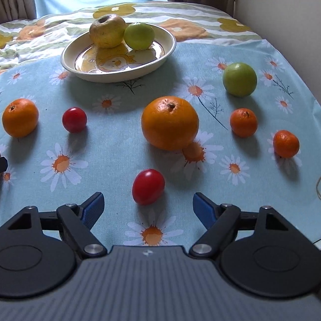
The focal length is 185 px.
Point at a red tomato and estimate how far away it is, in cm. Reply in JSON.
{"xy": [148, 186], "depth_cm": 15.9}
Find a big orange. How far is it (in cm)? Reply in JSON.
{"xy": [169, 123], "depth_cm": 17.0}
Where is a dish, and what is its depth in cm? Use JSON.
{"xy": [117, 74], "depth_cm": 22.2}
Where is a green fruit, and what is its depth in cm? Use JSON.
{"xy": [239, 79], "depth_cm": 21.5}
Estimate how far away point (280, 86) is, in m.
0.262
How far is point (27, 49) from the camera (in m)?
0.726
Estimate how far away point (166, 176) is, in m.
0.188
